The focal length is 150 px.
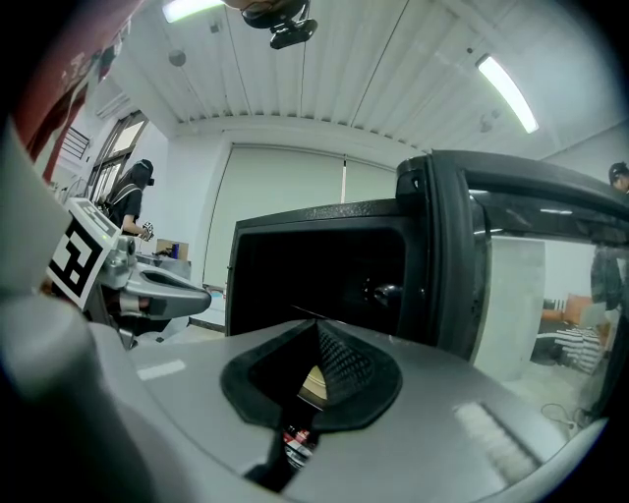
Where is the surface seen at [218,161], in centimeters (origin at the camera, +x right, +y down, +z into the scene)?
(-144.8, -128.1, 176.4)

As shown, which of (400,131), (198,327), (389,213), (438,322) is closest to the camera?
(438,322)

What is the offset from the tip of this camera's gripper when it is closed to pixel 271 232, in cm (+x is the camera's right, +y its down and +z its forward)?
(-6.9, -8.0, 13.4)

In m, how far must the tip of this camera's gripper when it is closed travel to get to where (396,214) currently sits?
0.12

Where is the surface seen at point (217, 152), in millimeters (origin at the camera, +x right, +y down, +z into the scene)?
(-1475, -1423, 1732)

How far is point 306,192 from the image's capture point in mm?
2044

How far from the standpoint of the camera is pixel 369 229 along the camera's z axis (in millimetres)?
149

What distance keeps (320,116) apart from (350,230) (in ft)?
8.45

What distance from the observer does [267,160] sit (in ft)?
6.64

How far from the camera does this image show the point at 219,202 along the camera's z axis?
186.8cm

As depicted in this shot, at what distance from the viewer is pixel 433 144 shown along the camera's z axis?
1917mm

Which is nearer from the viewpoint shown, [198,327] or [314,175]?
[198,327]

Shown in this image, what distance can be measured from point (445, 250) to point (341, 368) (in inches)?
4.17

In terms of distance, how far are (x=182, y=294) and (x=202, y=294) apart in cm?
3.1

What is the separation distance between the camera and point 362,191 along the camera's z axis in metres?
2.17

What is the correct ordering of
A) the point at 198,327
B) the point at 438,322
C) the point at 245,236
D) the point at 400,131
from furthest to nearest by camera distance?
the point at 400,131 → the point at 198,327 → the point at 245,236 → the point at 438,322

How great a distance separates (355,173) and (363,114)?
0.92 m

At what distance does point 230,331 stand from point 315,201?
197.1 cm

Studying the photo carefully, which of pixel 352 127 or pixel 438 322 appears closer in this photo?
pixel 438 322

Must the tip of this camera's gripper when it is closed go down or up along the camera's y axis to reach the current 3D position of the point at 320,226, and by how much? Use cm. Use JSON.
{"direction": "up", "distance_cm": 8.1}

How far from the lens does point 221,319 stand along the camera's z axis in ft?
5.01

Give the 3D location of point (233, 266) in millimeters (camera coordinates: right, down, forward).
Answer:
(-178, 39, 291)

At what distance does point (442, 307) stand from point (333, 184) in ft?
7.46

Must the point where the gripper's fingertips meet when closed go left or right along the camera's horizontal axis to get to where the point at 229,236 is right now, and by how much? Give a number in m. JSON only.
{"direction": "left", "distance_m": 1.186}

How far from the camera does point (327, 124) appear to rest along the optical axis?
1.91m

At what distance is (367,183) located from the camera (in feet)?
7.22

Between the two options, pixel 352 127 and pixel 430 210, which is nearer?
pixel 430 210
